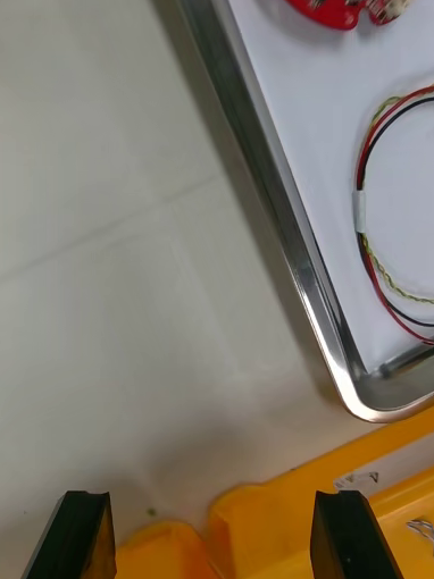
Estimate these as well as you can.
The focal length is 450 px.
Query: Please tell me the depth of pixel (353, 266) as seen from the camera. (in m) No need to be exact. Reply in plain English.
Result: Maybe 0.26 metres.
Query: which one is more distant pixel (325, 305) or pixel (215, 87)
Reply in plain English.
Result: Pixel (325, 305), I'd say.
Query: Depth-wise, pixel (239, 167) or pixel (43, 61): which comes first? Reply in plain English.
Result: Looks like pixel (43, 61).
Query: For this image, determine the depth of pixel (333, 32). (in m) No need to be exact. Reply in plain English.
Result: 0.20 metres from the camera.
